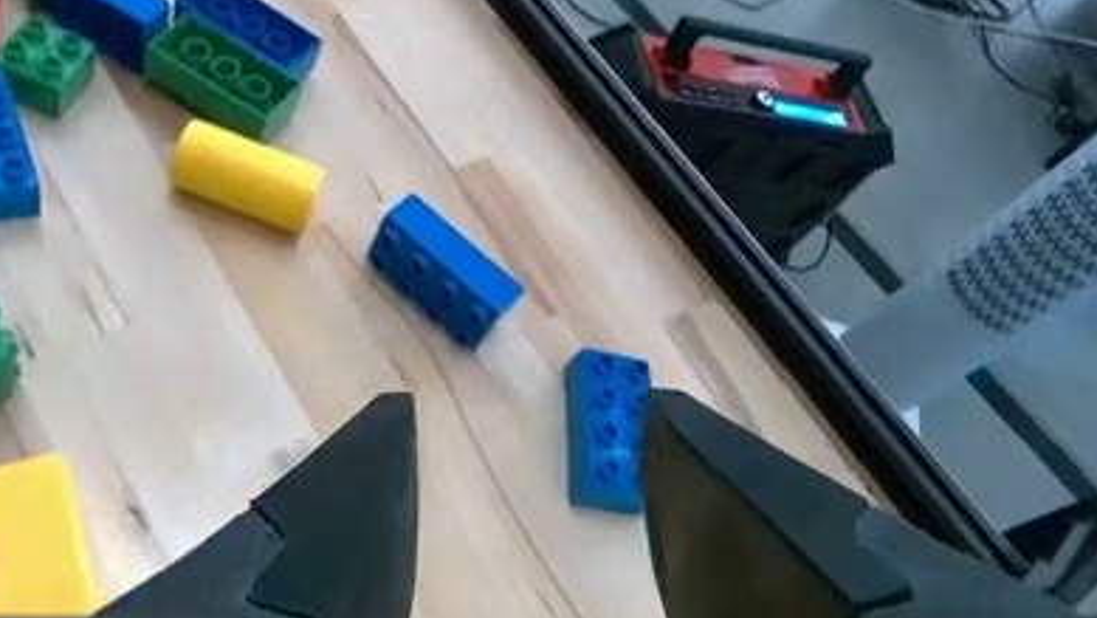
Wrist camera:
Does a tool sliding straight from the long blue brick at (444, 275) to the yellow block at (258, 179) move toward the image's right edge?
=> no
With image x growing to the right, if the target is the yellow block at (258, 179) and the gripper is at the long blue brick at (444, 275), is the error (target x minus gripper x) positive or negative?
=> negative
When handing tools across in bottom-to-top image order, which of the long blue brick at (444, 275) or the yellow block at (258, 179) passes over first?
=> the long blue brick
